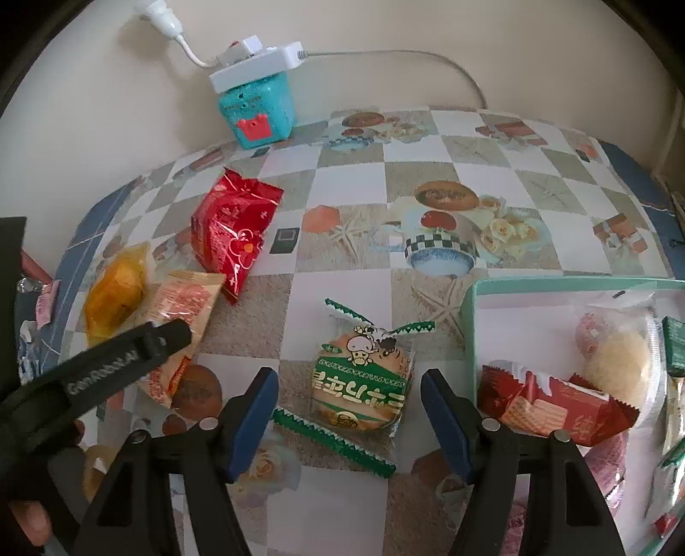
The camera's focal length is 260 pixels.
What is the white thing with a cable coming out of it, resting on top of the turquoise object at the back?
A power strip

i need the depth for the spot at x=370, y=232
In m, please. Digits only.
0.184

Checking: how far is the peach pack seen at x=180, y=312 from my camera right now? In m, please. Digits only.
0.145

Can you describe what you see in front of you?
Several wrapped snacks lie on a table with a checked, food-patterned covering, next to a green-rimmed white box holding more snacks, with a white power strip on a turquoise object at the back and my gripper in the foreground.

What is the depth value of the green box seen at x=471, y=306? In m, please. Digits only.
0.115

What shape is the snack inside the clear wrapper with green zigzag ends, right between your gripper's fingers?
Round, like a disc

